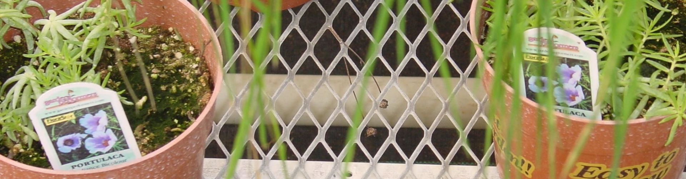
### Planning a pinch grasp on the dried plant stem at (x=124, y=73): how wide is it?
0.4 centimetres.

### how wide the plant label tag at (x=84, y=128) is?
5.8 centimetres.

